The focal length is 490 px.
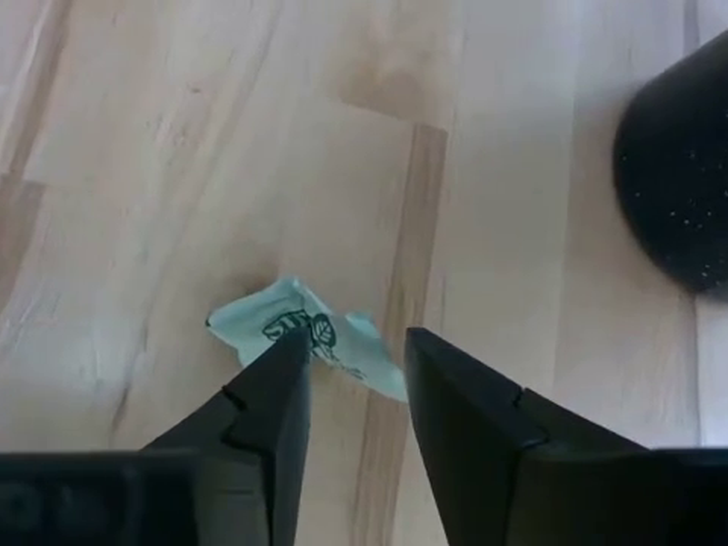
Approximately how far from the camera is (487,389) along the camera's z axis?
7.7 centimetres

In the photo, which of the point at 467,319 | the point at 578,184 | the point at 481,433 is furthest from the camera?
the point at 578,184

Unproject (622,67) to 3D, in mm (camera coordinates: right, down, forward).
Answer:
(93, -74, 186)

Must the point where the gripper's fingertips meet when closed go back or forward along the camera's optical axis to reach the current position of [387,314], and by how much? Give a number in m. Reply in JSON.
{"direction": "forward", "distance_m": 0.033}

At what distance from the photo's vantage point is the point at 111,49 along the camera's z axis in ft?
0.443

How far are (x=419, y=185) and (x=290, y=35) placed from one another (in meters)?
0.062

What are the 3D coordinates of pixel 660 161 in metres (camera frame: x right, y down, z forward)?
(0.090, -0.034, 0.157)

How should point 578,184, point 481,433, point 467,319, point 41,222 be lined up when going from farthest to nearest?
1. point 578,184
2. point 467,319
3. point 41,222
4. point 481,433

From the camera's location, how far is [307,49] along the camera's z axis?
0.152 metres

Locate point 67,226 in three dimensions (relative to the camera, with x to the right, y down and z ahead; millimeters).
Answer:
(-78, -12, 123)

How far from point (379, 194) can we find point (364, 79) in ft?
0.125

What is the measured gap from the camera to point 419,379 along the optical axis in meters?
0.095

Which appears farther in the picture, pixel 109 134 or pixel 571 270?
pixel 571 270

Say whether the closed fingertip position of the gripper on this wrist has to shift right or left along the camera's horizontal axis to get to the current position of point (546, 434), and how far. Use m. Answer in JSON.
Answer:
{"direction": "right", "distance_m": 0.022}

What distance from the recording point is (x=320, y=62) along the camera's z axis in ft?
0.501

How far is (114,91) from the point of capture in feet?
0.437

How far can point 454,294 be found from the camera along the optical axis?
0.492 ft

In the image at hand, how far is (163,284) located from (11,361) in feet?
0.133

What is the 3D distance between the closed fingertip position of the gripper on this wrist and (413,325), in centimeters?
3.7

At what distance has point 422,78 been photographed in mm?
162

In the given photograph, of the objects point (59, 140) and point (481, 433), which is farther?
point (59, 140)

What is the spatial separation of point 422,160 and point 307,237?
0.148ft

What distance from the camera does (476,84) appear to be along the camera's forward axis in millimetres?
167

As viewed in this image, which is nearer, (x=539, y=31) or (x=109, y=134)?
(x=109, y=134)

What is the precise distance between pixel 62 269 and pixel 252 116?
0.221 feet

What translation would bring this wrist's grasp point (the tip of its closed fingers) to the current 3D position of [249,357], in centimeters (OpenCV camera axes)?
(-3.0, 0.3, 1.5)

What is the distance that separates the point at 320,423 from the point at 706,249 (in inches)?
4.91
